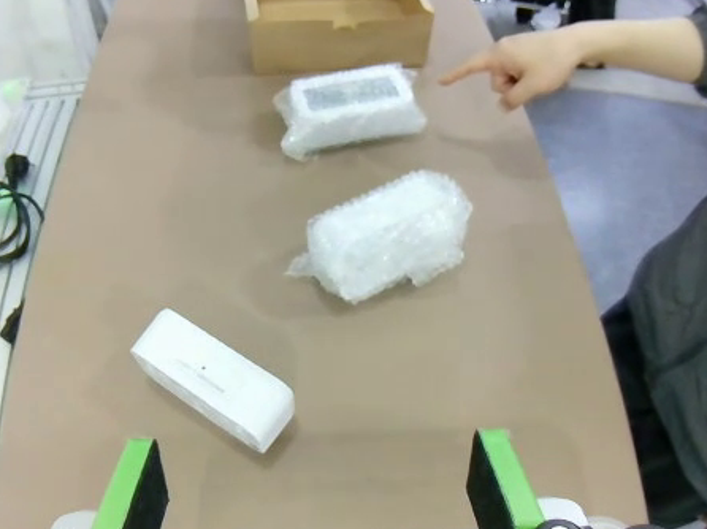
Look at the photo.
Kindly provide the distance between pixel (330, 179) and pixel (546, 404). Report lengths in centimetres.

33.5 cm

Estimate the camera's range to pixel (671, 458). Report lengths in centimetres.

64.9 cm

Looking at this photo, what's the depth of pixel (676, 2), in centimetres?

294.6 cm

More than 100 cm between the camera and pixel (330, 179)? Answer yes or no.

no

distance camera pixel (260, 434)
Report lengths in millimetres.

419 mm

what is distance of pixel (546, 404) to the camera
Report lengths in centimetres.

51.6 cm

